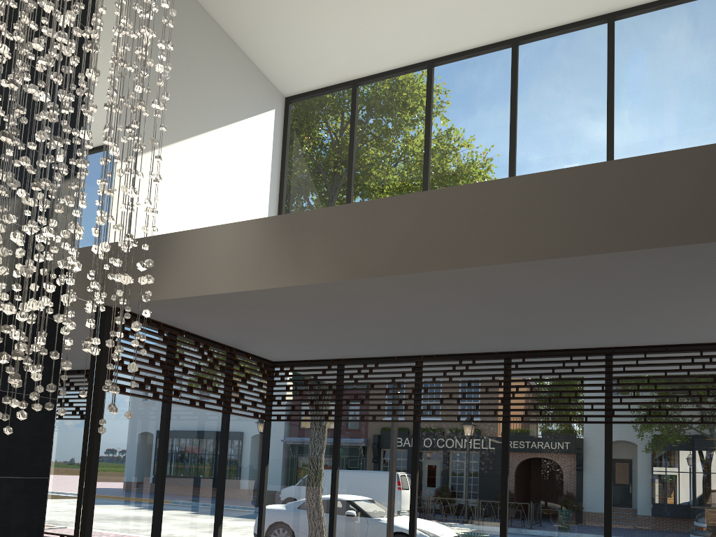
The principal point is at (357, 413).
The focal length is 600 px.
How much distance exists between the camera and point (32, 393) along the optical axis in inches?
108

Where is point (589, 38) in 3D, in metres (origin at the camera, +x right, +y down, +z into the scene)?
(2.16, -3.49, 5.61)

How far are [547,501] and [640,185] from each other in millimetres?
2964

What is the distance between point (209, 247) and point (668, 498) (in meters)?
4.08

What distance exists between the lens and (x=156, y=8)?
137 inches

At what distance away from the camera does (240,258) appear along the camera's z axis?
4.11m

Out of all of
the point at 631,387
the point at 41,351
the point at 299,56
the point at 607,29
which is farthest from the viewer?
the point at 299,56

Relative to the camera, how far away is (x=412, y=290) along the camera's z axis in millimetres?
3874

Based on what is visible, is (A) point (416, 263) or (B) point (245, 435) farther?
(B) point (245, 435)

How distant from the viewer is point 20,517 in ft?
13.2

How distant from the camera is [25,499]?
4066mm

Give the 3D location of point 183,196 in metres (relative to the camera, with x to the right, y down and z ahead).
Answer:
(-1.58, -1.97, 5.46)

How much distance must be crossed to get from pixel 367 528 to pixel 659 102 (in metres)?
4.69

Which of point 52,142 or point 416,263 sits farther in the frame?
point 416,263

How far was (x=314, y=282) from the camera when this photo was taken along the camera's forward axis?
151 inches

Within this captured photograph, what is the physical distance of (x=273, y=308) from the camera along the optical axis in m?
4.45

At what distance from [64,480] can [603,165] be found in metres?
4.02

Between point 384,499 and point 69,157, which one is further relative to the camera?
point 384,499

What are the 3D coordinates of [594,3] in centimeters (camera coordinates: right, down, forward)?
(214, -370, 544)

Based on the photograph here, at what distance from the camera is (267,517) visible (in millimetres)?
6503

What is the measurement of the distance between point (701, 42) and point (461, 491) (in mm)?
4425

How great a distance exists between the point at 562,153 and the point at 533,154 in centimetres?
26

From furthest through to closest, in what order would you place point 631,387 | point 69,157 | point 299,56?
point 299,56 > point 631,387 > point 69,157
